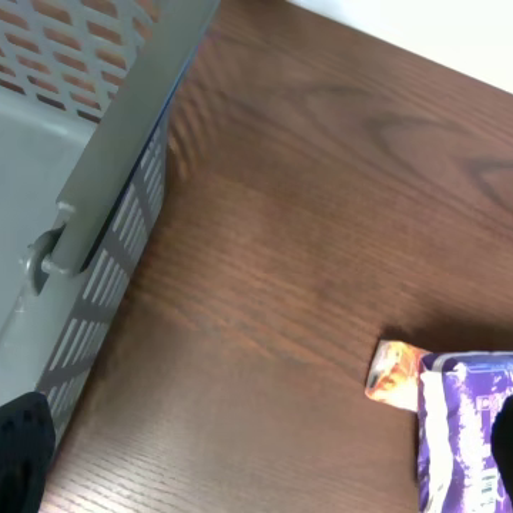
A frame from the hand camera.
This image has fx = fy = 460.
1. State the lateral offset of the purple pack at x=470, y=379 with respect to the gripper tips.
Right by 16.6 cm.
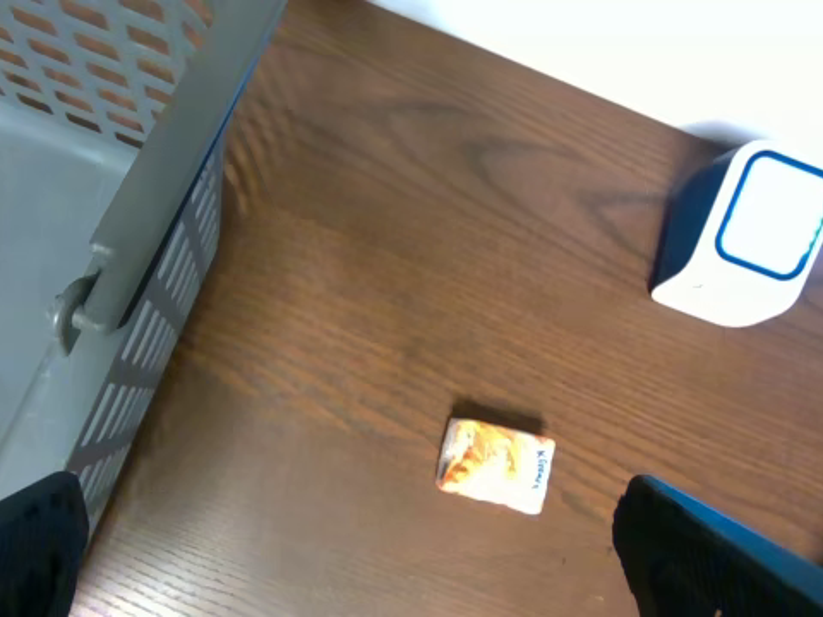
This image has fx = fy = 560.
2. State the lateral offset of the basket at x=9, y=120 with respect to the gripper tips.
Left by 25.1 cm.
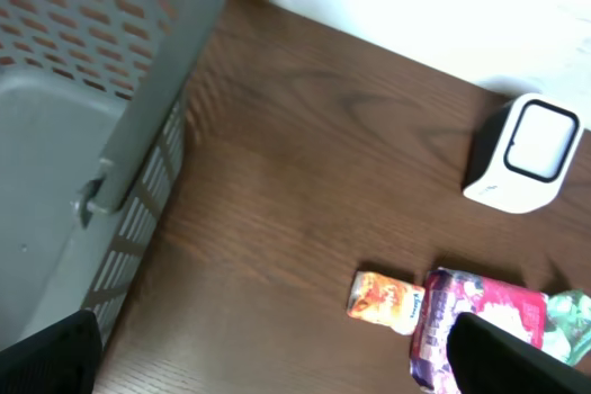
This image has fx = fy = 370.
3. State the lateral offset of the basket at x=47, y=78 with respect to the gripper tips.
Left by 24.6 cm.
